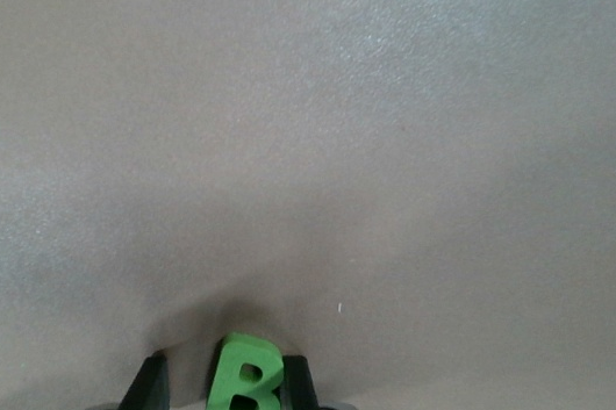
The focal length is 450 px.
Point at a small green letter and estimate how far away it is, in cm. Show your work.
Location: (243, 404)
Edges: (215, 376), (273, 391)
Size in pixels = √((273 − 215)² + (391 − 376)²) = 60 px
Actual size ≈ 2.0 cm
Depth = focal length × actual size / size in pixels = 450 × 2.0 / 60 = 15.0 cm
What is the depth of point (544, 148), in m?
0.143
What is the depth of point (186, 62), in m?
0.143
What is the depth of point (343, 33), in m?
0.140
